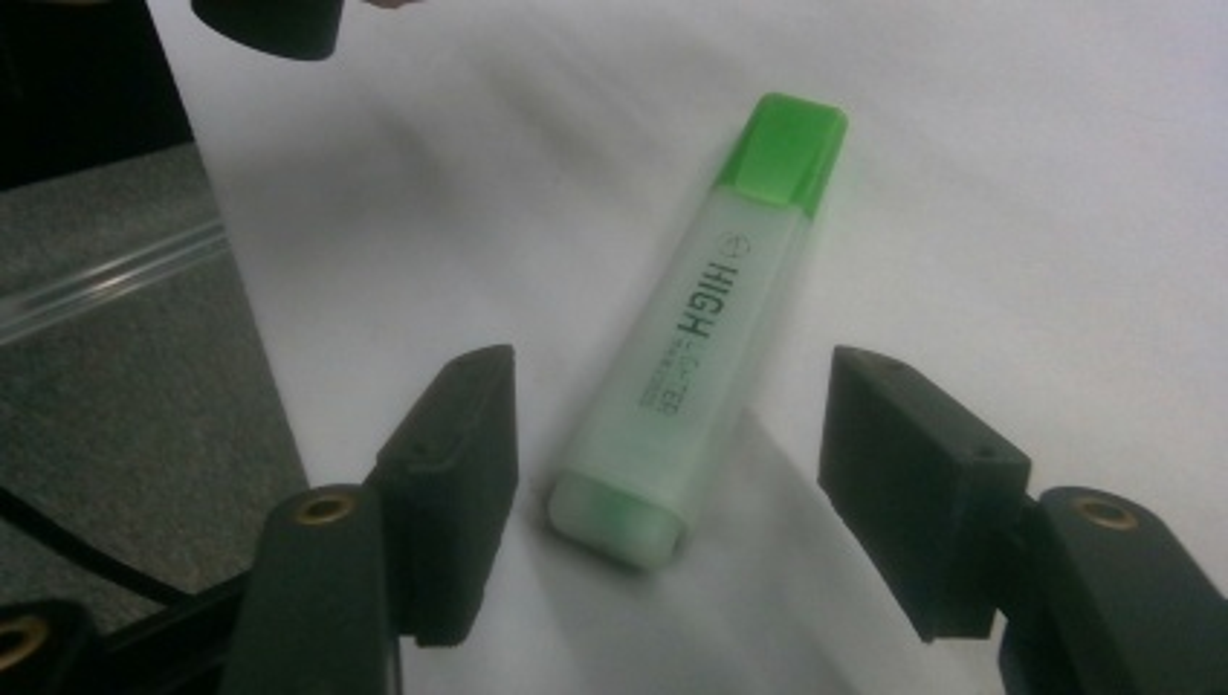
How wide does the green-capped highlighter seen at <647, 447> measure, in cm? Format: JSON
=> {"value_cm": 2.3}
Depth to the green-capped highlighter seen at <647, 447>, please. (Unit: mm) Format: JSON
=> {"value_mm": 102}
